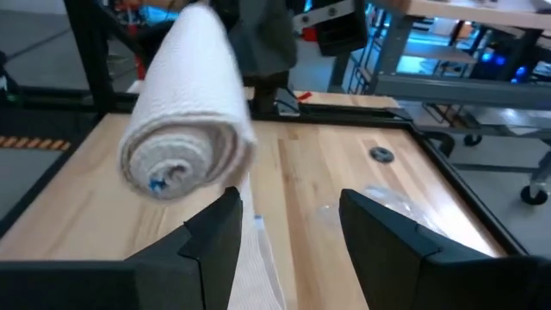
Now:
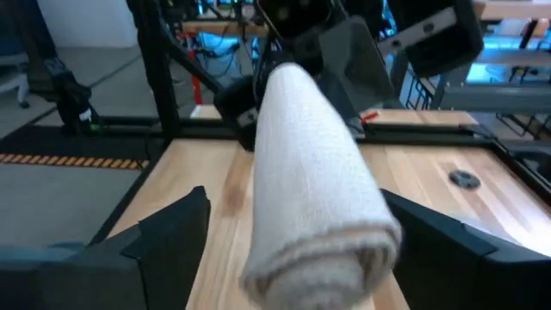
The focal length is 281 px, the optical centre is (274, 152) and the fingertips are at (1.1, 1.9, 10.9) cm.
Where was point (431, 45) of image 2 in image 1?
[335, 28]
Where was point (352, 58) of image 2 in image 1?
[265, 20]
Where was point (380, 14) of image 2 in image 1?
out of view
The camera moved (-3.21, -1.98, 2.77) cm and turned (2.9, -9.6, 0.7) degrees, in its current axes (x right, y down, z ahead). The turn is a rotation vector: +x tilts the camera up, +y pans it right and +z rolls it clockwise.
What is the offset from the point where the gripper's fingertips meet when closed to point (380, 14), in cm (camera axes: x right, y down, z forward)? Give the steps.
In image 1: out of view, so can't triangulate
Estimated depth ≈ 18.8 cm
Right of the camera ≈ 7.2 cm
Down from the camera ≈ -9.4 cm
From the fingertips = (right, down, depth) − fingertips = (7.2, -9.4, 18.8) − (1.1, 1.9, 10.9) = (6.1, -11.3, 7.9) cm
Would closing now pinch that exact spot? no
